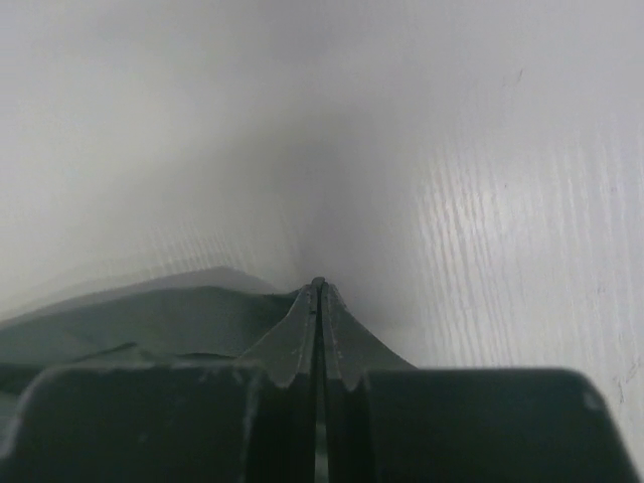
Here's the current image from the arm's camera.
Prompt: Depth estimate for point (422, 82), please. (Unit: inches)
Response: 5.4 inches

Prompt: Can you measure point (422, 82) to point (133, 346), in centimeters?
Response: 16.2 centimeters

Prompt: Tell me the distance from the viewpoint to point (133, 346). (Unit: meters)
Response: 0.174 meters

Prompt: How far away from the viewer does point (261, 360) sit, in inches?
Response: 3.2 inches

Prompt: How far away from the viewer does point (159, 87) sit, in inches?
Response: 6.1 inches

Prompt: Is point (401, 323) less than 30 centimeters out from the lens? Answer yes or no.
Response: yes

